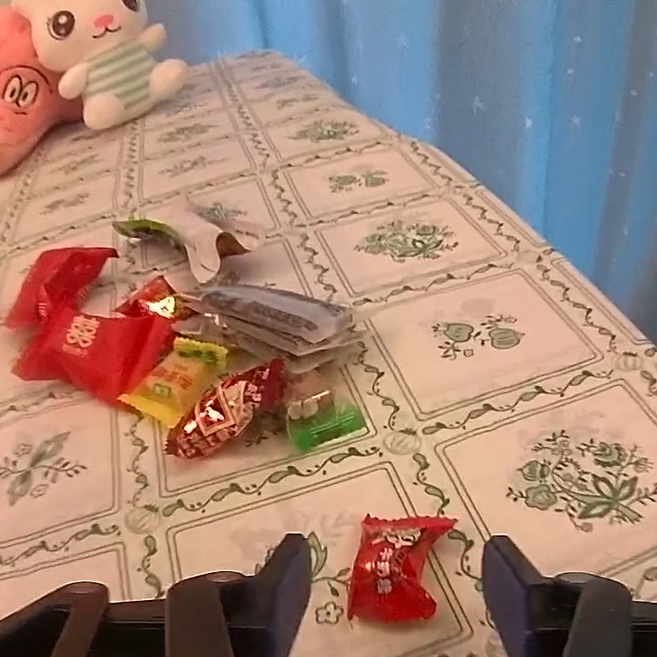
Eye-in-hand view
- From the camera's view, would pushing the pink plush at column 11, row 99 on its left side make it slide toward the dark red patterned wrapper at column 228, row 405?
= yes
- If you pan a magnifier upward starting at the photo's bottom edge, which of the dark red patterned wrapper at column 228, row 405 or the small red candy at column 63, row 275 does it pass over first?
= the dark red patterned wrapper
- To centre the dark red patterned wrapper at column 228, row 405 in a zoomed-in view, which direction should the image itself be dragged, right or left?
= right
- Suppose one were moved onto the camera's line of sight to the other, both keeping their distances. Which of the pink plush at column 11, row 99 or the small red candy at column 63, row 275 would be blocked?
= the pink plush
